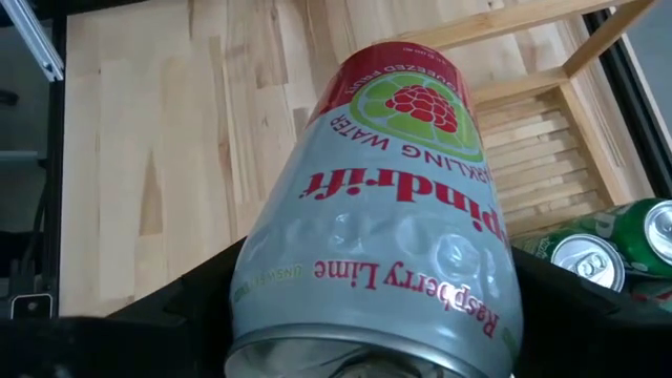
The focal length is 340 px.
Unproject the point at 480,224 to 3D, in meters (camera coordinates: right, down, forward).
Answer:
(0.030, 0.008, 0.073)

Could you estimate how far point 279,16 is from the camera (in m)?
0.486

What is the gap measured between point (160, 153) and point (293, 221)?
1.458 ft

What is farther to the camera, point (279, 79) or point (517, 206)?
point (279, 79)

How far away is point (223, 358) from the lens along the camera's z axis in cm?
7.3

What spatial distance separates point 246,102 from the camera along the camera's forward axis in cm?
45.7

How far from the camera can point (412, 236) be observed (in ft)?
0.211

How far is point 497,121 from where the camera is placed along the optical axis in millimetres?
424

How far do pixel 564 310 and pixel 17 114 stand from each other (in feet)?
6.386

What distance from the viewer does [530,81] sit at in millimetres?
410

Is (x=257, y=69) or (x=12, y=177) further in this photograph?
(x=12, y=177)

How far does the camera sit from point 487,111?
0.427 meters

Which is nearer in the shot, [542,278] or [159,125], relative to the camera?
[542,278]

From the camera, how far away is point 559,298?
6.7cm

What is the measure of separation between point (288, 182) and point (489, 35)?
0.852 ft

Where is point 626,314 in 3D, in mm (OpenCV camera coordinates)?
(50, 22, 60)
